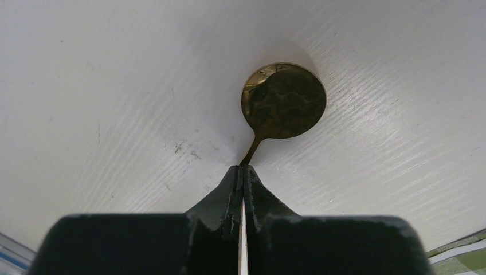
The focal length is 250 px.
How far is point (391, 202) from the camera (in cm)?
15.1
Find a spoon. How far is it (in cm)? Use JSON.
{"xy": [284, 93], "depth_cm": 12.0}
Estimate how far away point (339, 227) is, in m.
0.03
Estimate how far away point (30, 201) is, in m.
0.23
